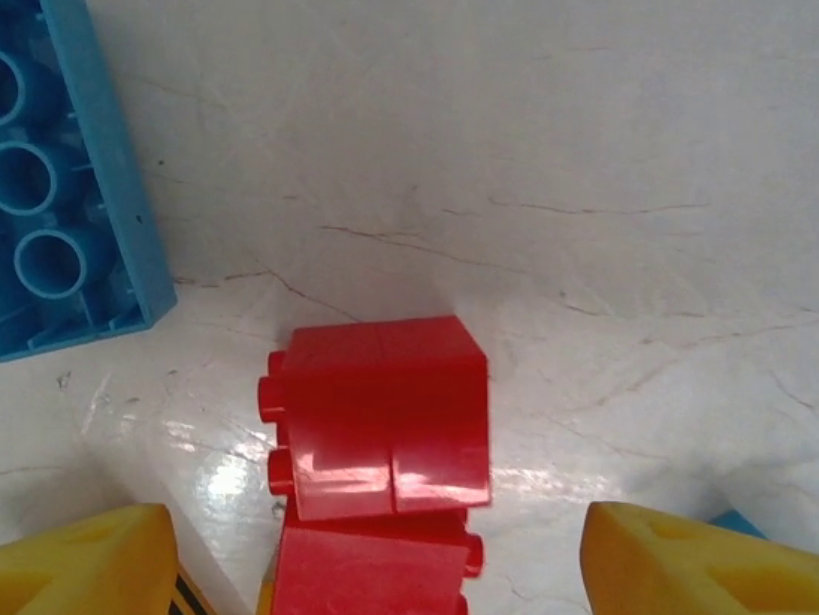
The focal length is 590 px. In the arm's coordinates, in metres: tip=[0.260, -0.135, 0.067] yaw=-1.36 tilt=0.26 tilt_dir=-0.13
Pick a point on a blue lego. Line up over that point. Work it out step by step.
Blue lego: at (14, 124)
Going straight down, the gripper lands at: (367, 477)
Offset right in the image ≈ -0.062 m
Offset up in the image ≈ 0.065 m
Image right, in the arm's axes = (cos(yaw), sin(yaw)) = (cos(-1.36), sin(-1.36)) = (0.209, -0.978)
Image up, in the arm's axes = (-sin(yaw), cos(yaw)) = (0.978, 0.209)
Move = offset right × image right + offset up × image up = -0.062 × (0.209, -0.978) + 0.065 × (0.978, 0.209) = (0.051, 0.074) m
Target = tip + move = (0.260, -0.135) + (0.051, 0.074) = (0.311, -0.061) m
Distance to move = √(0.051² + 0.074²) = 0.090 m
Lined up to begin with (within 0.02 m)? 0.090 ≥ 0.02, so no
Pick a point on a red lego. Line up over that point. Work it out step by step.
Red lego: at (369, 587)
Going straight down, the gripper lands at: (367, 477)
Offset right in the image ≈ 0.001 m
Offset up in the image ≈ -0.026 m
Image right, in the arm's axes = (cos(yaw), sin(yaw)) = (cos(-1.36), sin(-1.36)) = (0.209, -0.978)
Image up, in the arm's axes = (-sin(yaw), cos(yaw)) = (0.978, 0.209)
Move = offset right × image right + offset up × image up = 0.001 × (0.209, -0.978) + (-0.026) × (0.978, 0.209) = (-0.025, -0.006) m
Target = tip + move = (0.260, -0.135) + (-0.025, -0.006) = (0.235, -0.141) m
Distance to move = √((-0.025)² + (-0.006)²) = 0.026 m
Lined up to begin with (within 0.02 m)? 0.026 ≥ 0.02, so no
